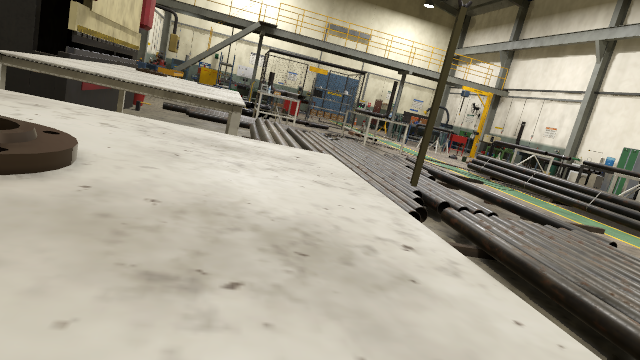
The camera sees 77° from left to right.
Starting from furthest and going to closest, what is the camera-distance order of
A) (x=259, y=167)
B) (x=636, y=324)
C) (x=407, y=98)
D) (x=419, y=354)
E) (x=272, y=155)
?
(x=407, y=98), (x=636, y=324), (x=272, y=155), (x=259, y=167), (x=419, y=354)

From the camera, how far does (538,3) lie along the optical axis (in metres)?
19.749

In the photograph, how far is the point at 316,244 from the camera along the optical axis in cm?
32.2

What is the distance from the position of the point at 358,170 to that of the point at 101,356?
5.015m

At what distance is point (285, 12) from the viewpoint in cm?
2327.5

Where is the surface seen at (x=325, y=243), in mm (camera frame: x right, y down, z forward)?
(5, 52, 329)

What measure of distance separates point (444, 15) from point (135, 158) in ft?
92.132

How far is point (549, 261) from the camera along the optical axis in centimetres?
292.8

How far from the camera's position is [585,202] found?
7841mm

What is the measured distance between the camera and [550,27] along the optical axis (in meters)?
18.704

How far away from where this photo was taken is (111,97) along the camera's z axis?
21.735 ft

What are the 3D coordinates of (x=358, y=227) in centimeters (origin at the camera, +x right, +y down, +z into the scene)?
(3.8, 4.7, 39.5)

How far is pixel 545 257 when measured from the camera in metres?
2.998

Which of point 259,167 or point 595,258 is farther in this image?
point 595,258

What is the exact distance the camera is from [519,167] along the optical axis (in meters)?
9.823

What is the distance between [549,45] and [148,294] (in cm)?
2102.6

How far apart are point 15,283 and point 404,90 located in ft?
88.470

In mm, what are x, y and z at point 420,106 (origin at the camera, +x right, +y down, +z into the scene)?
(6623, -4843, 26388)

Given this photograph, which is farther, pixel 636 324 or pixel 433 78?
pixel 433 78

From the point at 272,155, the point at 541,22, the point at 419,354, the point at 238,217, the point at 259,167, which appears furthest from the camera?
the point at 541,22

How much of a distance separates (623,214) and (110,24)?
9036 mm

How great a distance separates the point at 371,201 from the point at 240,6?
81.031ft

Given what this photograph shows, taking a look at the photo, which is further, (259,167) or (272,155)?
(272,155)
